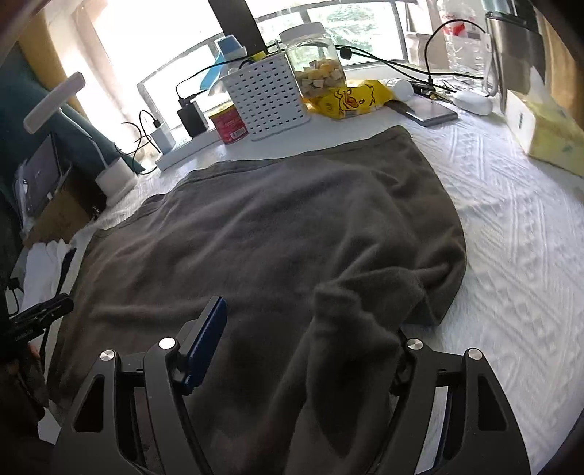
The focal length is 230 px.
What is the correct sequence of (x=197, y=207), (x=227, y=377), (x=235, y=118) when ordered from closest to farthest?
(x=227, y=377) < (x=197, y=207) < (x=235, y=118)

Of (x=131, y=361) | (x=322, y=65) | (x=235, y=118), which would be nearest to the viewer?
(x=131, y=361)

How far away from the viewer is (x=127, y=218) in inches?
12.94

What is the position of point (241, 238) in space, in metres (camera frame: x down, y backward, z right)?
(0.000, -0.163, -0.035)

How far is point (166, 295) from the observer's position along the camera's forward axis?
0.16m

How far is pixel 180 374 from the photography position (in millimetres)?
60

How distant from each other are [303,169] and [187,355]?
168mm

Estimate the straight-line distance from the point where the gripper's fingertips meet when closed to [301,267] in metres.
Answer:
0.02

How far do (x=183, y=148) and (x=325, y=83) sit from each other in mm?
293

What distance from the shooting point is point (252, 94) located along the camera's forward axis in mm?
264

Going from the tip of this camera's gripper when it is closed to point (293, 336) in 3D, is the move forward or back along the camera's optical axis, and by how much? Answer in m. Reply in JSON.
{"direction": "back", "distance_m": 0.019}

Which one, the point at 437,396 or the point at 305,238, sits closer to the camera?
the point at 437,396

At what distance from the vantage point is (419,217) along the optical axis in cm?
13.0

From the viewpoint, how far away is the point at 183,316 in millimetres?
142

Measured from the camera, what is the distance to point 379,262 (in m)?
0.12

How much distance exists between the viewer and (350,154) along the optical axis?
0.19 m

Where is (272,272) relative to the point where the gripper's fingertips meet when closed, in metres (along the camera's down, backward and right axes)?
(-0.016, -0.007, -0.011)

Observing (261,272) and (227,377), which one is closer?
(227,377)

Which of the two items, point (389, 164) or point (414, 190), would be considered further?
point (389, 164)

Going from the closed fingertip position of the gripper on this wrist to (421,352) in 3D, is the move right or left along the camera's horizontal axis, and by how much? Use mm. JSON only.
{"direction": "right", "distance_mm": 47}

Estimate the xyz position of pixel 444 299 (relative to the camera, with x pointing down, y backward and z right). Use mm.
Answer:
(31, -94, 80)

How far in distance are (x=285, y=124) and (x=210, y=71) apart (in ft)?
0.56

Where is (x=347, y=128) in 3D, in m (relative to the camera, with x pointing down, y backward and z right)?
(-0.139, -0.253, 0.073)

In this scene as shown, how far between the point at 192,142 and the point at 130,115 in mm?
1855

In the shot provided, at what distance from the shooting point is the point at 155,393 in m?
0.05

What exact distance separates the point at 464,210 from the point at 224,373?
0.634ft

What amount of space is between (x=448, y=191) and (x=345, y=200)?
89mm
